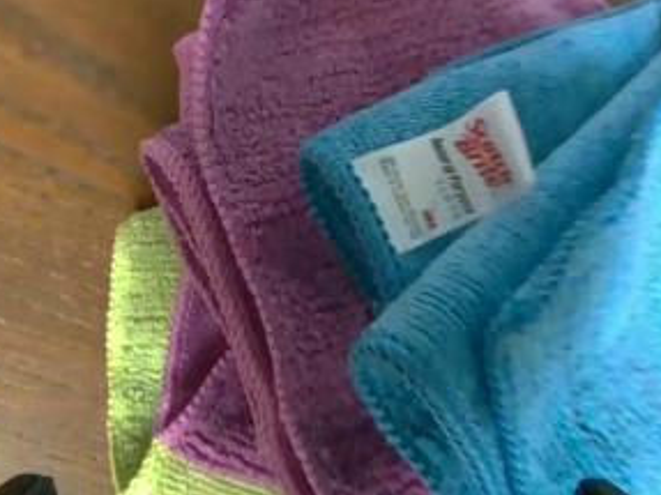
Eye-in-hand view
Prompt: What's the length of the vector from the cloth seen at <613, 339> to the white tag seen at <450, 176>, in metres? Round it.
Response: 0.05 metres

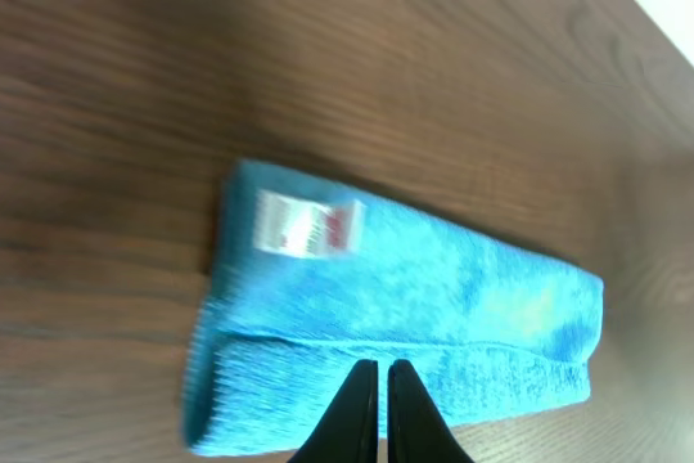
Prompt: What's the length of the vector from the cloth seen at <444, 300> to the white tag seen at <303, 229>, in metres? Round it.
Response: 0.10 metres

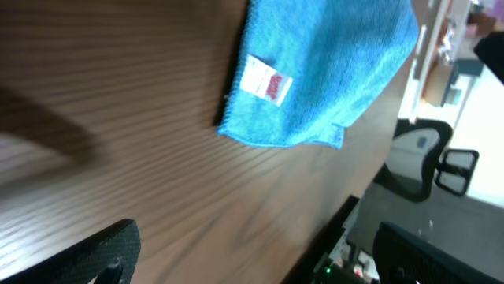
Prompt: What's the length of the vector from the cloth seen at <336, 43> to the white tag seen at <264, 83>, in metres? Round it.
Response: 0.09 metres

